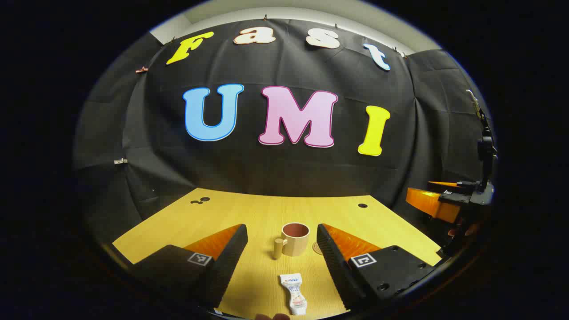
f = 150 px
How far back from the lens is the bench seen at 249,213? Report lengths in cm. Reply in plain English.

55.3 centimeters.

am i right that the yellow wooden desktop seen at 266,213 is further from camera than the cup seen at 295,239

Yes

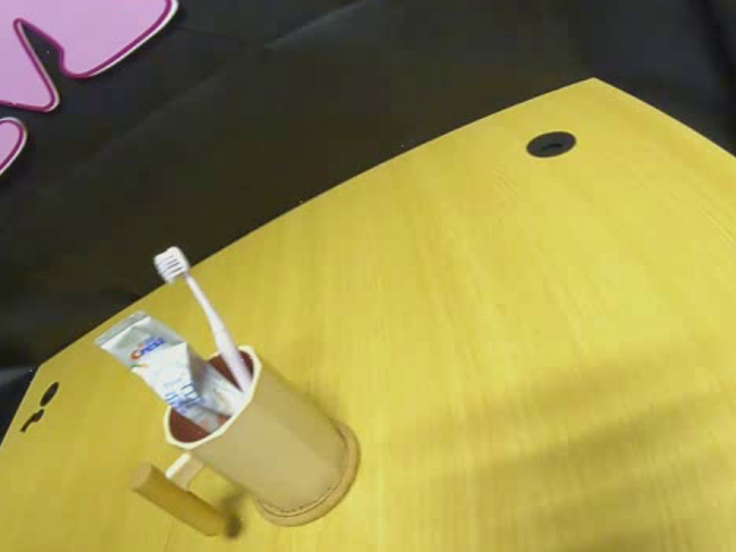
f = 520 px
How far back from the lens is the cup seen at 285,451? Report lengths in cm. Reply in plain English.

27.1 centimeters.

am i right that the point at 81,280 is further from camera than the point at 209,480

Yes

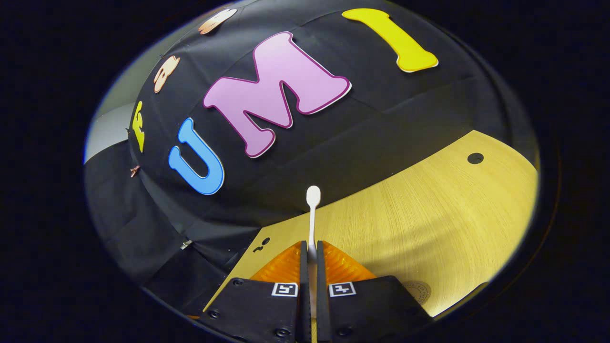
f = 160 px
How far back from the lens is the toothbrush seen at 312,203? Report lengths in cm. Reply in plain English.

16.7 centimeters.

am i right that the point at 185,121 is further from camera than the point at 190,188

No

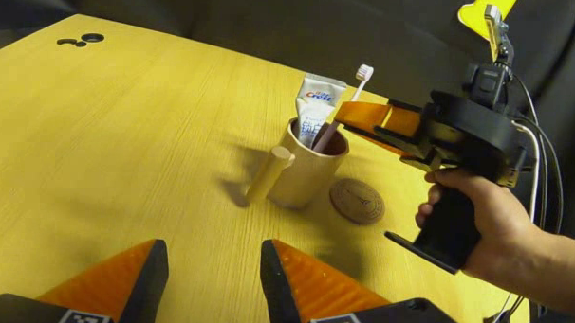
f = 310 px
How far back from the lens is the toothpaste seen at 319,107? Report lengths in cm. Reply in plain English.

33.4 centimeters.

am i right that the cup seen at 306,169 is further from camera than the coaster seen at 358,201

No

